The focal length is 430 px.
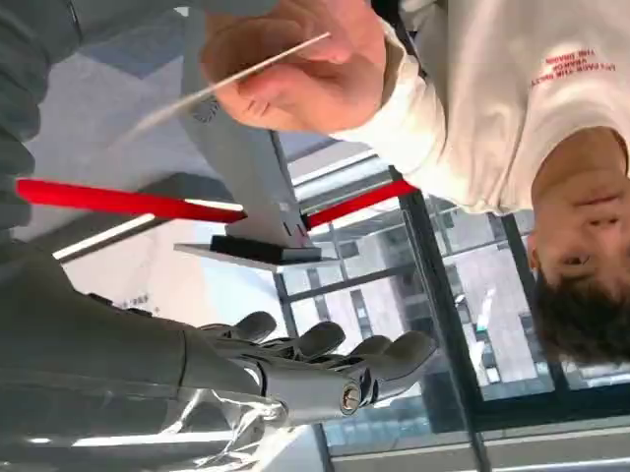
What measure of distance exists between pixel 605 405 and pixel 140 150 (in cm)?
314.2

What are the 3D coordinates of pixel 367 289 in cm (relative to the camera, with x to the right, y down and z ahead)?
(38.6, 39.4, 312.6)

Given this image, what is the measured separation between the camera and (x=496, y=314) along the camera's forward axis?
2723 mm

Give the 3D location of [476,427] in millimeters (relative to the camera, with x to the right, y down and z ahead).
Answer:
(1033, 1223, 2682)

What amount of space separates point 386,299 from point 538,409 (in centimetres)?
116.0

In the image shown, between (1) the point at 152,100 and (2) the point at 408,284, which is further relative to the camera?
(2) the point at 408,284

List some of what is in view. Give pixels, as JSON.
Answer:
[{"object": "card", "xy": [226, 84]}]

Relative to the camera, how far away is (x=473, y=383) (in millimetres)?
2734

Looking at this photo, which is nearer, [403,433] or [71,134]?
[71,134]

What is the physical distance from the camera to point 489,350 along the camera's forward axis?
8.914ft

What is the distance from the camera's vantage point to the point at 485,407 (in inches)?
105.44

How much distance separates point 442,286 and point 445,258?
0.20 m

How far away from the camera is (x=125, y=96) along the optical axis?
203.3 cm

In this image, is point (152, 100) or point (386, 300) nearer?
point (152, 100)

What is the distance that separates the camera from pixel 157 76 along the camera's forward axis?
1.96 m

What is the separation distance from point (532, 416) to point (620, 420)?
460 millimetres

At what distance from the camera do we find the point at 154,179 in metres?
3.14

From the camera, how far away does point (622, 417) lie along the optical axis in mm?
2388
